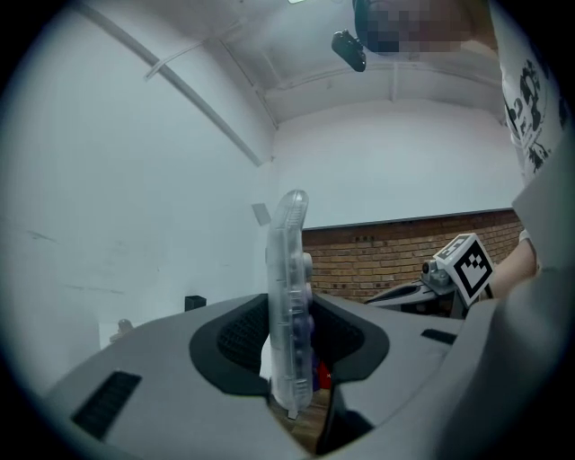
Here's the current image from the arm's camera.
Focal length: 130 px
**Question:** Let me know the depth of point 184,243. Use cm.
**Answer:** 72.6 cm

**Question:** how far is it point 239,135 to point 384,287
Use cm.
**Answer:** 206.8 cm

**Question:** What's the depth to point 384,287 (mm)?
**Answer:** 1077 mm

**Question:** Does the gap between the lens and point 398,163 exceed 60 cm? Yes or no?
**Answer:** yes

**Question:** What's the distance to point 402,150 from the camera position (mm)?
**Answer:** 1125 mm

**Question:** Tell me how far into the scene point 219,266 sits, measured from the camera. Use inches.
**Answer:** 37.7 in

